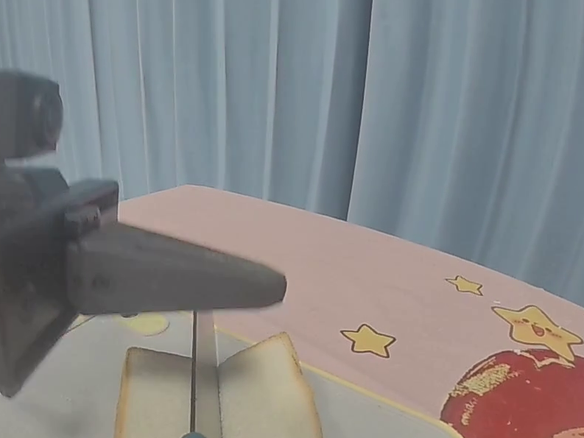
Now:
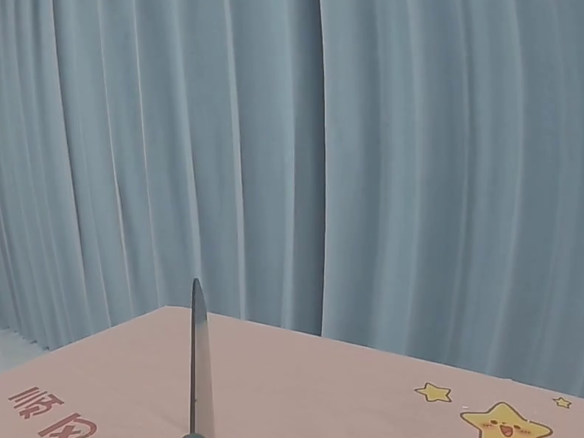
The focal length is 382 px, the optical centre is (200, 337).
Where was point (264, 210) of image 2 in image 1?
[296, 106]
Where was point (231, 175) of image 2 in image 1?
[265, 67]
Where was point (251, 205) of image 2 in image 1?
[283, 99]
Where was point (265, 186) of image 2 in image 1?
[300, 80]
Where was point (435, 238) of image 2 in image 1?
[474, 153]
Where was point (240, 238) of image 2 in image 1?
[269, 133]
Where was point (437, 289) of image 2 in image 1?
[469, 208]
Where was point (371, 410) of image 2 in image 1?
[400, 289]
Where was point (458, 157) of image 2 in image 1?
[508, 75]
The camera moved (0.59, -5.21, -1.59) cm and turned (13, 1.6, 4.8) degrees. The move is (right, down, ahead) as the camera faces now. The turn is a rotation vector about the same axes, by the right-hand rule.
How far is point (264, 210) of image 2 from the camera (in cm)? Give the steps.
Same point in image 1: (296, 106)
Lens distortion: too large to triangulate
Depth by eye: about 101.7 cm
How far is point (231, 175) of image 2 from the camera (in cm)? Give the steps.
Same point in image 1: (265, 67)
Lens distortion: too large to triangulate
Depth by eye: about 105.7 cm
